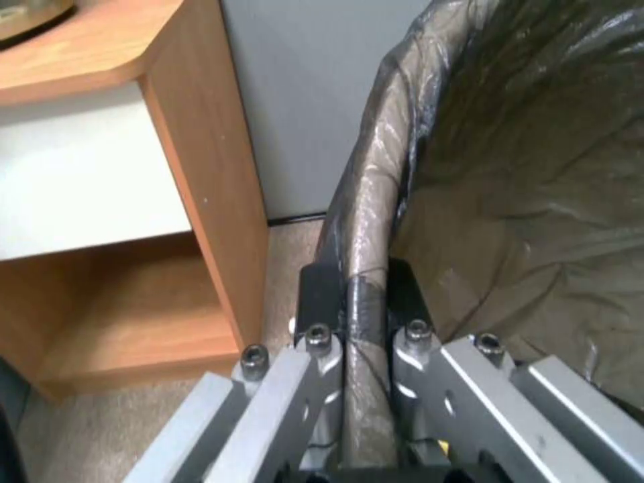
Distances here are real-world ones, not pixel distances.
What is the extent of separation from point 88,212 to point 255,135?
36.2cm

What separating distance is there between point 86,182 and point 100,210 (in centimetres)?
3.1

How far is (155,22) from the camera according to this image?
375 mm

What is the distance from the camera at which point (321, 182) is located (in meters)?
0.771

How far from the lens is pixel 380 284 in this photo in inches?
4.22

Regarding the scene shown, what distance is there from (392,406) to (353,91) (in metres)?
0.612

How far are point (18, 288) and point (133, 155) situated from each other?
0.402 m

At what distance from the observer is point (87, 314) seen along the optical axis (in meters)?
0.666

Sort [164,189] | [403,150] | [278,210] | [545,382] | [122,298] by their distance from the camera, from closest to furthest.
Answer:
[545,382] → [403,150] → [164,189] → [122,298] → [278,210]

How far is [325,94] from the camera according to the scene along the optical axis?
64.9 centimetres

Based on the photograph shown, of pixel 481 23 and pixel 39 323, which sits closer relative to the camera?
pixel 481 23

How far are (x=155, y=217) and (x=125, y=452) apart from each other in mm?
362

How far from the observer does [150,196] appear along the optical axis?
1.323 feet

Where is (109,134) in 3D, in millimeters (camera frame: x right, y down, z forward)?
(-231, -91, 358)

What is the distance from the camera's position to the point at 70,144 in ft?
1.177

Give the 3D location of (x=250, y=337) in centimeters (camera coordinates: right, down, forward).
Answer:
(-12.6, 12.7, 59.7)

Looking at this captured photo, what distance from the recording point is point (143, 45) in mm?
331

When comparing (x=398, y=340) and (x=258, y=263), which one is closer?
(x=398, y=340)

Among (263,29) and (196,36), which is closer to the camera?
(196,36)

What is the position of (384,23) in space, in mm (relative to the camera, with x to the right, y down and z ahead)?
(115, -295, 579)

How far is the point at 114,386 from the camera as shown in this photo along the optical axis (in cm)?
63.7

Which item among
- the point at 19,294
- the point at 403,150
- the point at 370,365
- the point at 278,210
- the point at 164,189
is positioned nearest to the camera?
the point at 370,365

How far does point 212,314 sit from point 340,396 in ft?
1.904
